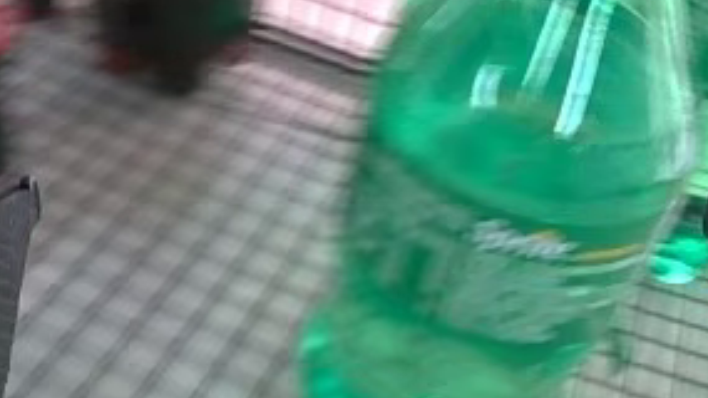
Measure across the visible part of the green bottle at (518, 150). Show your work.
True span: about 5.7 cm
Edges: (370, 110), (681, 195)
Span in the image = sqrt((681 - 370)^2 + (195 - 110)^2) = 322 px
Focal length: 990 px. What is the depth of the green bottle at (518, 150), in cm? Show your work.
Distance = focal length * true span / span in the image = 990 * 5.7 / 322 = 17.5 cm
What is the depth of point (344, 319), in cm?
21.0
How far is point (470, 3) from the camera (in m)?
0.170
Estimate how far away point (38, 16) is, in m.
0.383
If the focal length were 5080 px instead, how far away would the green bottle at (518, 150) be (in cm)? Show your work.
Distance = focal length * true span / span in the image = 5080 * 5.7 / 322 = 89.9 cm
